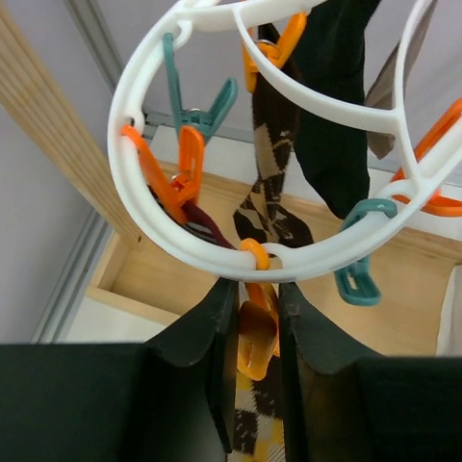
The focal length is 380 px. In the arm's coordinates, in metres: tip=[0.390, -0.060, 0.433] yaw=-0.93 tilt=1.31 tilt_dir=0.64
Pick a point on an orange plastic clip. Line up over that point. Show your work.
Orange plastic clip: pixel (259, 318)
Going straight down, the gripper lands at: (256, 279)
Error right in the picture ≈ 0.000 m
Error up in the picture ≈ -0.018 m
Picture right, in the arm's axes = (cos(yaw), sin(yaw)) = (cos(-0.93), sin(-0.93)) = (0.598, -0.802)
Picture up, in the arm's axes = (-sin(yaw), cos(yaw)) = (0.802, 0.598)
Move = error right · picture right + error up · picture up = 0.000 · (0.598, -0.802) + (-0.018) · (0.802, 0.598) = (-0.014, -0.011) m
Target = tip + move = (0.390, -0.060) + (-0.014, -0.011) = (0.376, -0.071) m
Distance to move = √((-0.014)² + (-0.011)²) = 0.018 m
Lined up before the move (within 0.02 m)? 0.018 < 0.02, so yes
